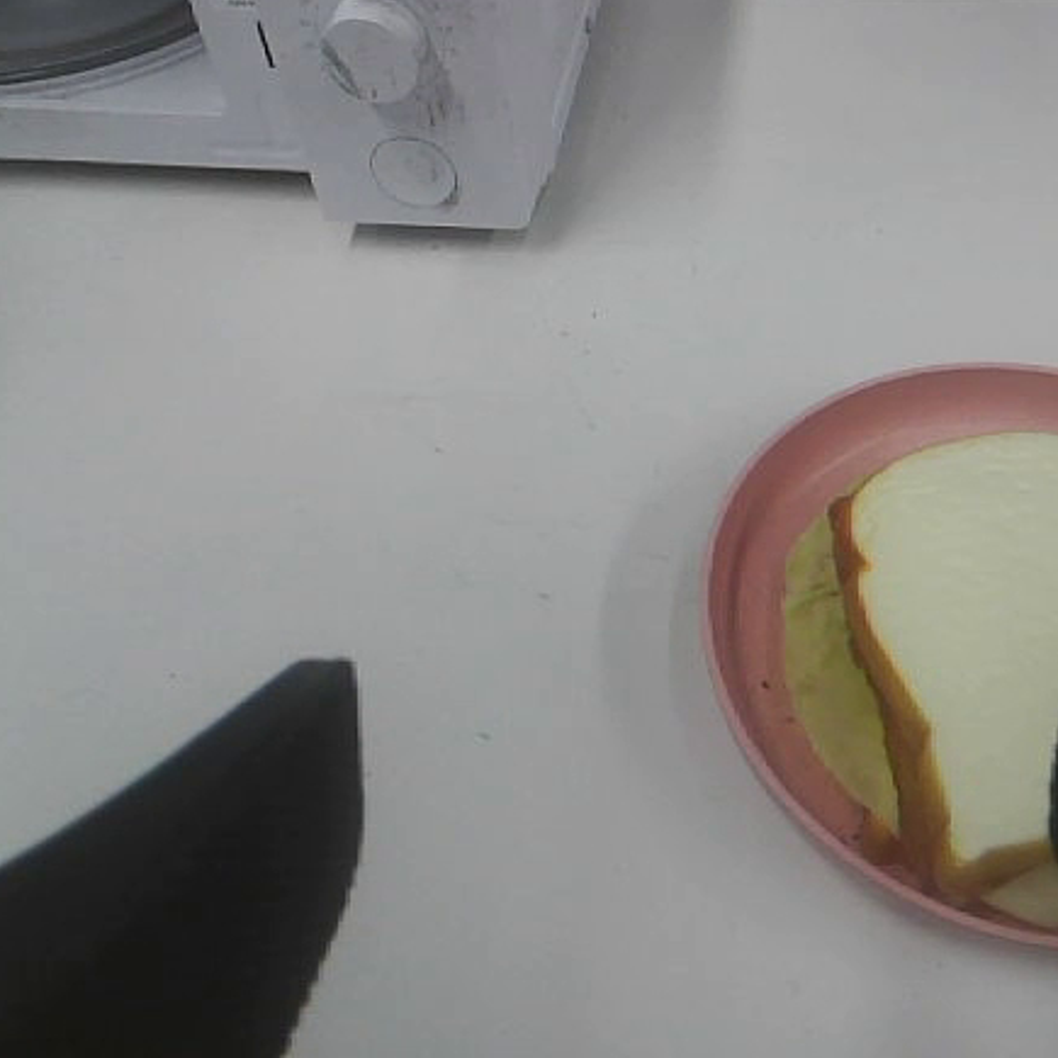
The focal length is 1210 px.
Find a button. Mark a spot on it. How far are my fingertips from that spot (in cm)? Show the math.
Where the fingertips would meet: at (709, 742), depth ≈ 12.0 cm
Button: at (412, 171), depth ≈ 51.3 cm
Forward = object depth - fingertip depth = 51.3 - 12.0 = 39.3 cm
Right of the fingertips ≈ -12.5 cm
Down from the fingertips ≈ -13.9 cm
Straight-line distance = √(forward² + right² + down²) = √(39.3² + (-12.5)² + (-13.9)²) = 43.5 cm
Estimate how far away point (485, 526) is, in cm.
44.4
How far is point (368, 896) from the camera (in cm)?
35.7
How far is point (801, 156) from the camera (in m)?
0.591
